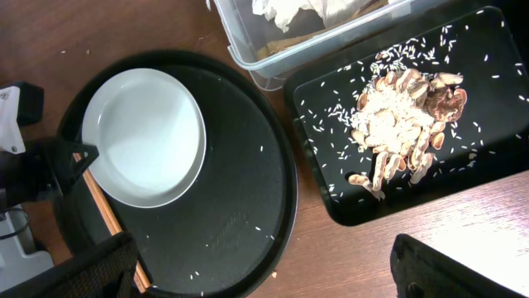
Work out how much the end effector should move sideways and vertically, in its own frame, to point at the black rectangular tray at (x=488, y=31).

0.254 m to the right and 0.066 m up.

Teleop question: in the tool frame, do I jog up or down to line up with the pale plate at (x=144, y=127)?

Down.

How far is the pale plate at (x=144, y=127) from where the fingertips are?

About 0.334 m.

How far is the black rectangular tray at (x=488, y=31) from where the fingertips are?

About 0.369 m.

